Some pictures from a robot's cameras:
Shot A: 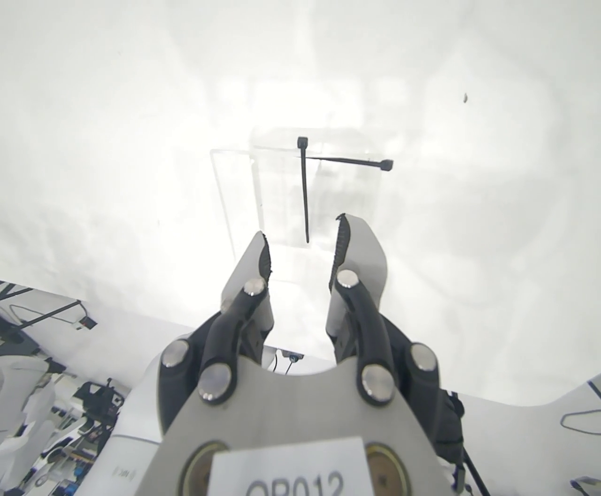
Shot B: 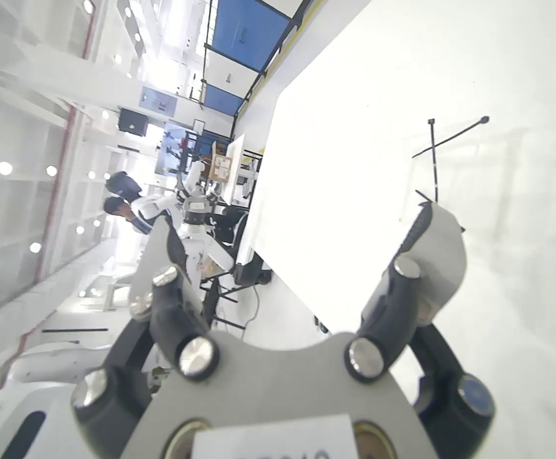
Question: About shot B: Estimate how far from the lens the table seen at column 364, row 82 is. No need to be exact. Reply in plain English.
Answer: About 35 cm.

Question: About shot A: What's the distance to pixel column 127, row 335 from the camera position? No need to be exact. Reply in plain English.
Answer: Somewhere near 178 cm.

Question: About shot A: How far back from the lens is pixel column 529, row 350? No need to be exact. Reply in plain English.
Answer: That's 20 cm.

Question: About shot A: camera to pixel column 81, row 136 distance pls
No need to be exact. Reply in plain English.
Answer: Pixel column 81, row 136 sits about 18 cm away.

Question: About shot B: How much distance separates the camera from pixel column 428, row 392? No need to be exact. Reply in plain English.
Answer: Approximately 7 cm.

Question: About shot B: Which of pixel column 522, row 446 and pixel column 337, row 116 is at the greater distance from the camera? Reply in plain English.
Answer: Pixel column 337, row 116 is farther.

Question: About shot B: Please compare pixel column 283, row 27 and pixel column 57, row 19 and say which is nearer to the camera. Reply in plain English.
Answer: Looks like pixel column 283, row 27.

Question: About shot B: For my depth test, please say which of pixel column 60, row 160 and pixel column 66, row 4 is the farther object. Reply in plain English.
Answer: Pixel column 60, row 160 is deeper.

